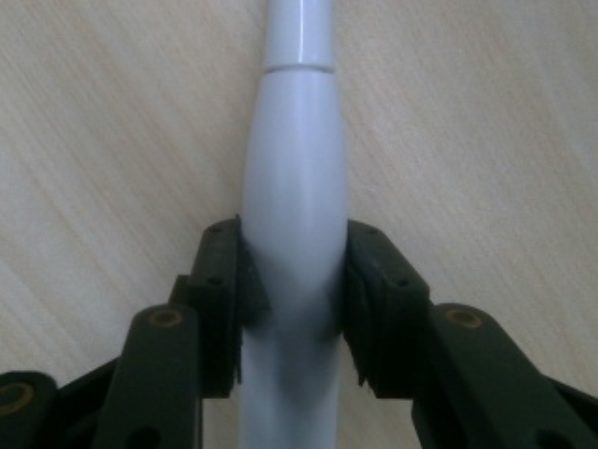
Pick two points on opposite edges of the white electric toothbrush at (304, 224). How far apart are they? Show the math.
Actual span ≈ 2.2 cm
Endpoints: (241, 224), (346, 225)
Span in the image = √((346 - 241)² + (225 - 224)²) = 105 px
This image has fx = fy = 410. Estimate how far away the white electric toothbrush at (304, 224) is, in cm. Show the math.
Depth = focal length × actual span / span in the image = 410 × 2.2 / 105 = 8.6 cm
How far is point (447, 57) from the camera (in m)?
0.104
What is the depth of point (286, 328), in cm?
8.6
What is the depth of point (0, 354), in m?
0.121
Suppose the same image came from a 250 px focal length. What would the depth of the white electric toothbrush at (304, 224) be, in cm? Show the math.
Depth = focal length × actual span / span in the image = 250 × 2.2 / 105 = 5.2 cm
